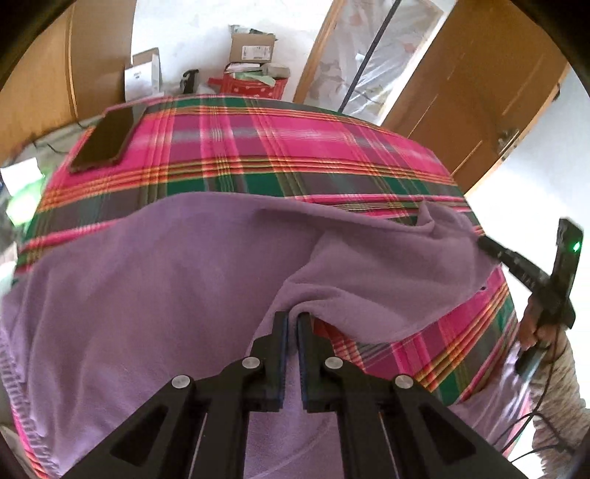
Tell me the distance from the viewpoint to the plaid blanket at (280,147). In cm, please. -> 26.1
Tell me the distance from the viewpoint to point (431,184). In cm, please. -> 36.3
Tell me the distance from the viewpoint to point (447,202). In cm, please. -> 35.0
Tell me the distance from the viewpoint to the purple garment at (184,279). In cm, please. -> 14.6
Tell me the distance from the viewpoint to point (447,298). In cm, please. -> 19.8
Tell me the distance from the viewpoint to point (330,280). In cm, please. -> 17.3
